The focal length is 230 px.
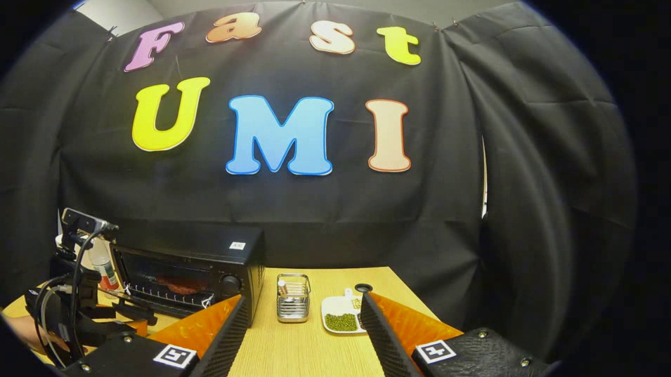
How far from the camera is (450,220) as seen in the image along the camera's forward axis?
0.77 m

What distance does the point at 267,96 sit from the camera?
676mm

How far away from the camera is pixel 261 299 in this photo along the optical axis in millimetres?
475

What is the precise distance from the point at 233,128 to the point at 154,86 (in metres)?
0.43

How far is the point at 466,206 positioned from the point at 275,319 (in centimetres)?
76.7

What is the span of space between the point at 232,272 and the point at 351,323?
27.2cm

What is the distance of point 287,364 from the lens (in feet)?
0.86

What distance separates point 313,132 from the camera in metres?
0.70

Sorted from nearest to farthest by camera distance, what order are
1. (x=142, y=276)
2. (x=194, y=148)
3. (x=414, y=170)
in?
(x=142, y=276) < (x=194, y=148) < (x=414, y=170)

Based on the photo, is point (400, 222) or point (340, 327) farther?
point (400, 222)

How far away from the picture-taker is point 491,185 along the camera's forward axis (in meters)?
0.71

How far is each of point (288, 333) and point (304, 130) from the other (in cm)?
63.8

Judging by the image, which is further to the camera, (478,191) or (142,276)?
(478,191)

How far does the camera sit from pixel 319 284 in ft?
1.92

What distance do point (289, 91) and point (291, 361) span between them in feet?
2.72

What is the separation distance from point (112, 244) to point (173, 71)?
0.75 metres

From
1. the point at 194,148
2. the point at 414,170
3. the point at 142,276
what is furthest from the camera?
the point at 414,170

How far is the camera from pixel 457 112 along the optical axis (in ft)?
2.54

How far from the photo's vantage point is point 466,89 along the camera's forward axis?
0.77 metres

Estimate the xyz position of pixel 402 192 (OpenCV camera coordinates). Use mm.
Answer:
(238, 11, 769)

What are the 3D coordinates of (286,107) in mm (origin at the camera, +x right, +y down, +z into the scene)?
(-152, -308, 689)

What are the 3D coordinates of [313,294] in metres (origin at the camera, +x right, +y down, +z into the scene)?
(-0.050, 0.311, 0.524)
